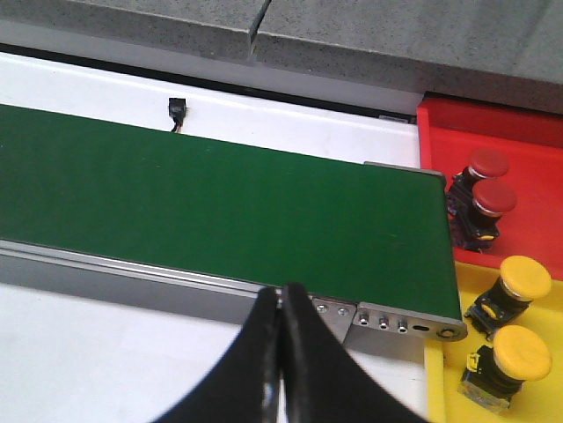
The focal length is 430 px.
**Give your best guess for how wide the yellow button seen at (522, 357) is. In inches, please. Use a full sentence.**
The real width of the yellow button seen at (522, 357) is roughly 1.4 in.

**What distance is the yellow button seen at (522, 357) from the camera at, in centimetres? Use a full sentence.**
Along the camera's viewing axis, the yellow button seen at (522, 357) is 28.9 cm out.

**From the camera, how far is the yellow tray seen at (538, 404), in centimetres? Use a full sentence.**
The estimated depth of the yellow tray seen at (538, 404) from the camera is 34.3 cm.

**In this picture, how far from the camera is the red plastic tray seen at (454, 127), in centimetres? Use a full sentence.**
Relative to the camera, the red plastic tray seen at (454, 127) sits at a depth of 56.1 cm.

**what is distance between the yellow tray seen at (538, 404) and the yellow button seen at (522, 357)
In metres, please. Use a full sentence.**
Measured in 3D, the distance from the yellow tray seen at (538, 404) to the yellow button seen at (522, 357) is 0.090 m.

